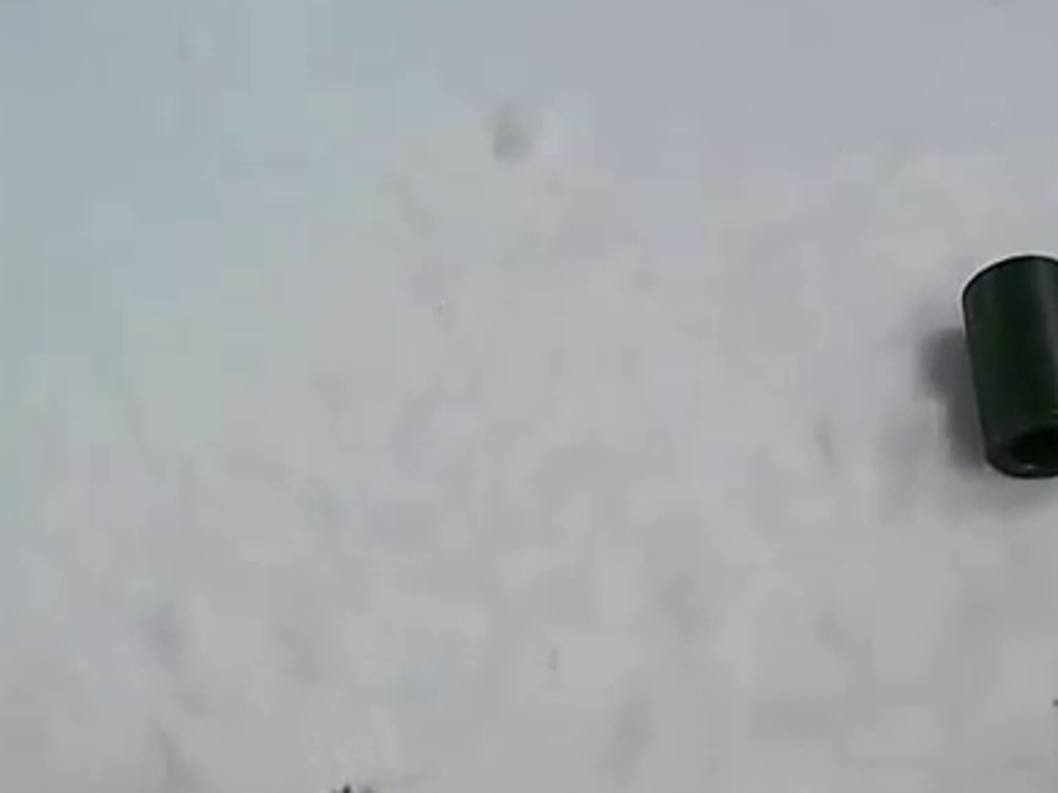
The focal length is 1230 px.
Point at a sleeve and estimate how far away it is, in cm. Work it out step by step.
Location: (1037, 369)
Opposite edges: (1005, 261), (1053, 476)
Size in pixels = √((1053 - 1005)² + (476 - 261)²) = 220 px
Physical size ≈ 3.8 cm
Distance from the camera = focal length · physical size / size in pixels = 1230 · 3.8 / 220 = 21.2 cm
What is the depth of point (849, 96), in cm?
25.7
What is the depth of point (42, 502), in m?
0.23
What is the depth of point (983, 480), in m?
0.21
